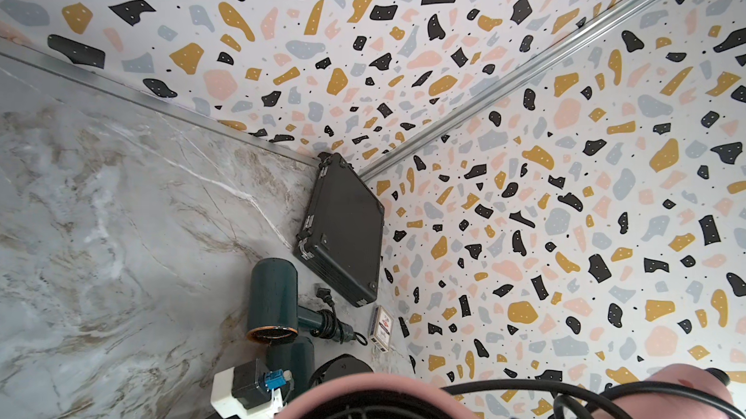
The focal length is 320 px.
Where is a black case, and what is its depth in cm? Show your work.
Pixel: (339, 238)
Edges: (333, 289), (345, 162)
Size in the image = sqrt((345 - 333)^2 + (289 - 162)^2) = 128 px
True size: about 29.0 cm
Depth = focal length * true size / size in the image = 320 * 29.0 / 128 = 72.5 cm
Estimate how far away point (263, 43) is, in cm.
48.1
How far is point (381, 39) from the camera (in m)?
0.548
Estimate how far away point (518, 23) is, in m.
0.617
